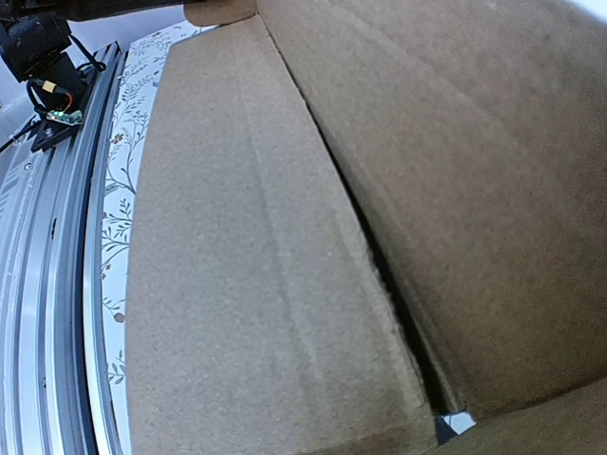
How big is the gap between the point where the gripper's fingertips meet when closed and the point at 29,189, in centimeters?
32.4

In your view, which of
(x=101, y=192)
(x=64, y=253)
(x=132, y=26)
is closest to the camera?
(x=64, y=253)

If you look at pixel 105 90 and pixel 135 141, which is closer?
pixel 135 141

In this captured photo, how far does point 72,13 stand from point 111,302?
15.6cm

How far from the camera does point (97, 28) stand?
435mm

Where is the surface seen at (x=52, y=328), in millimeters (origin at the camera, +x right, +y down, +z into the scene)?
(-161, 66, 156)

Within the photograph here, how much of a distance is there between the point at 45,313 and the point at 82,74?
37.7cm

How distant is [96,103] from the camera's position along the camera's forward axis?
31.8cm

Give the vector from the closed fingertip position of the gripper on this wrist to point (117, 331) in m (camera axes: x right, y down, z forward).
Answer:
(-0.105, 0.006, 0.059)

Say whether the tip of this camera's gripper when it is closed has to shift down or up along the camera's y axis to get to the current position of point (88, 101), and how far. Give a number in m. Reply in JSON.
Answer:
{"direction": "up", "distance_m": 0.207}

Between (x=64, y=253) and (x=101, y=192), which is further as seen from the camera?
(x=101, y=192)

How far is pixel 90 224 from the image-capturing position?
20.8 centimetres

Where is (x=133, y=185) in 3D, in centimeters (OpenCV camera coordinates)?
(-12.8, -3.0, 21.8)

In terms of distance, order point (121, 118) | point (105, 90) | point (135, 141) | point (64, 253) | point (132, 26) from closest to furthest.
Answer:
point (64, 253)
point (135, 141)
point (121, 118)
point (105, 90)
point (132, 26)

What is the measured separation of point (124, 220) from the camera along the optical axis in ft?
0.65

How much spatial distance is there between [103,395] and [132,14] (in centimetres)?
60.7

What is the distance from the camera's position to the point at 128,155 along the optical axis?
24.0 centimetres

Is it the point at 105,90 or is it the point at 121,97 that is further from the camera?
the point at 105,90

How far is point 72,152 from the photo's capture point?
26.3 cm

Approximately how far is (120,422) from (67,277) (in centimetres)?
11.4

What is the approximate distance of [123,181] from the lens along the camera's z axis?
0.728 feet

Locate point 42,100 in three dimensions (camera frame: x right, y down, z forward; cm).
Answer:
(-32.4, -15.4, 28.7)

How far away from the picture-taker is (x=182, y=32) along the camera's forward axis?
16.11 inches

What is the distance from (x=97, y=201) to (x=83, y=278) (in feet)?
0.21

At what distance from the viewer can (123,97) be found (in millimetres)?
309

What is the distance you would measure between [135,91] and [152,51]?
0.12 meters
